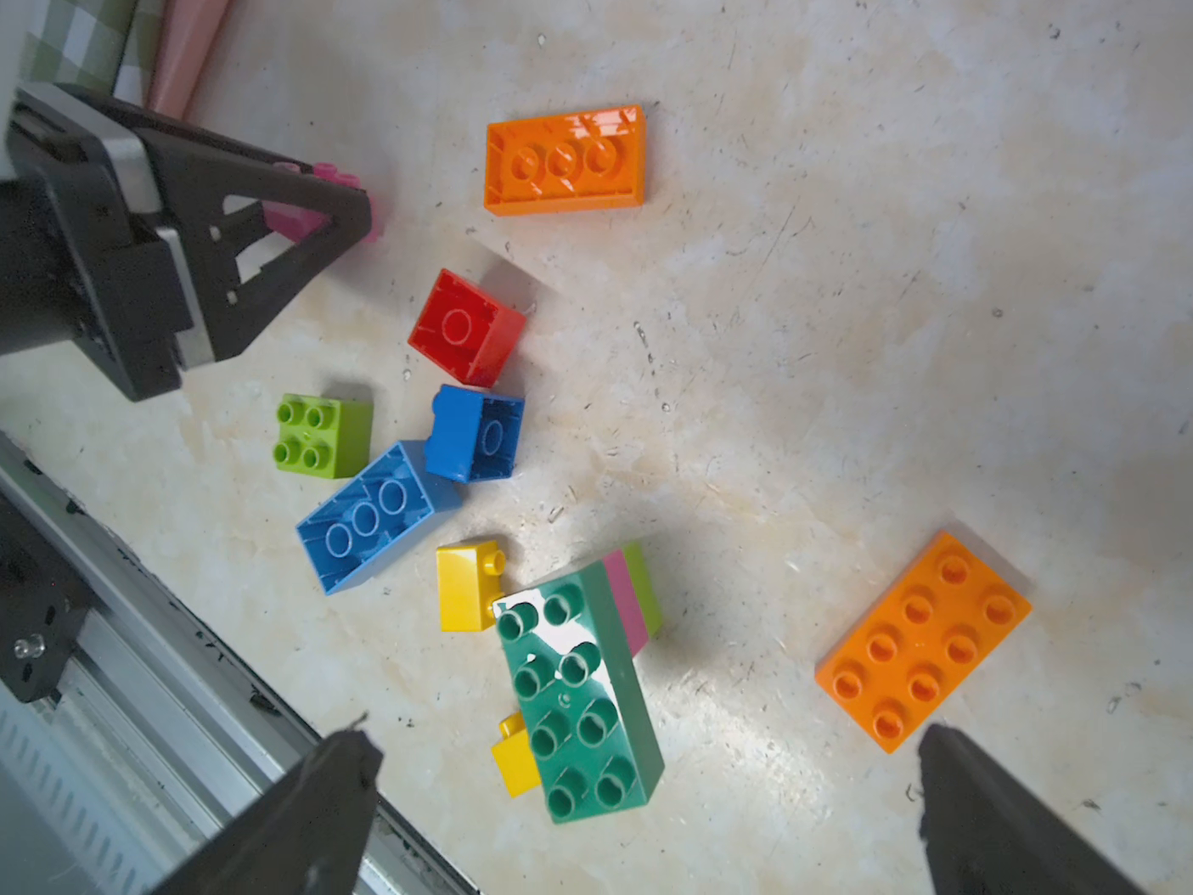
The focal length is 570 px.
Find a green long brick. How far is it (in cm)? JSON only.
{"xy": [593, 740], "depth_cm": 16.1}
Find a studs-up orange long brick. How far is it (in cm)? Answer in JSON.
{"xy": [950, 610], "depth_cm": 17.9}
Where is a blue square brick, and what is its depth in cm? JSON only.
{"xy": [475, 419], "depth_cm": 20.6}
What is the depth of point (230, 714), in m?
0.280
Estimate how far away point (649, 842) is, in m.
0.217
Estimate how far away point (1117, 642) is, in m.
0.174
